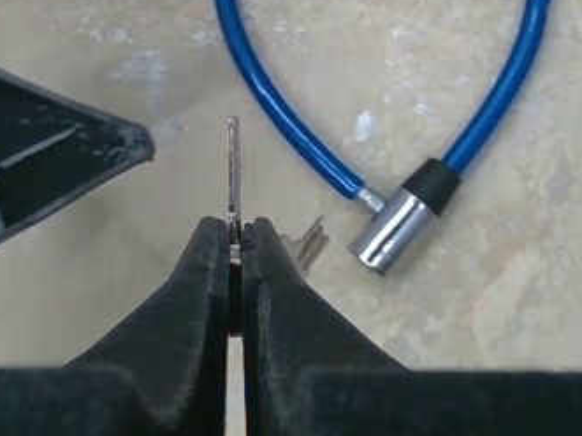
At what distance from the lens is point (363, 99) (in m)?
0.391

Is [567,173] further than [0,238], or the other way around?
[567,173]

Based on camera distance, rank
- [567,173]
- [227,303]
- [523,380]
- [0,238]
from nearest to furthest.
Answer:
[523,380]
[227,303]
[0,238]
[567,173]

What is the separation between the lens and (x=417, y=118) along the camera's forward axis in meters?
0.386

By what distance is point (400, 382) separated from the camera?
3.5cm

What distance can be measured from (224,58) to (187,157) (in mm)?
56

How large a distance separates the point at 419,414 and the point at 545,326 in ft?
1.171

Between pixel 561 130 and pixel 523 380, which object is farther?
pixel 561 130

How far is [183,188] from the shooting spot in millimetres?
403

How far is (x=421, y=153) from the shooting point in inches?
15.16

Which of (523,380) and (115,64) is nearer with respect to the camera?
(523,380)

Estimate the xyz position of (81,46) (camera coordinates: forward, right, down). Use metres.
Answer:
(0.418, -0.118, -0.097)

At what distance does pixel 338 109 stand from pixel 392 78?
0.105ft

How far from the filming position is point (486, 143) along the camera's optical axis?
1.248 feet

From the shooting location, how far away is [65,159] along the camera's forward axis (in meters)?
0.288

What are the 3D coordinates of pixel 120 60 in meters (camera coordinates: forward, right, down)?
(0.414, -0.095, -0.087)

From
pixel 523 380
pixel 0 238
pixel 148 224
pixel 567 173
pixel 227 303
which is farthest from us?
pixel 148 224

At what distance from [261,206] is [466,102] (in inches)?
4.56

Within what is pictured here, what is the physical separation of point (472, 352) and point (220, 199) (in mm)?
145

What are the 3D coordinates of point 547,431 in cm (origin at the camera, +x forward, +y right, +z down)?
(3.4, 1.1, 0.9)

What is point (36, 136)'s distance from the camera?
11.08 inches

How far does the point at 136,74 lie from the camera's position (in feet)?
1.350

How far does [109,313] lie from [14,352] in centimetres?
5.8
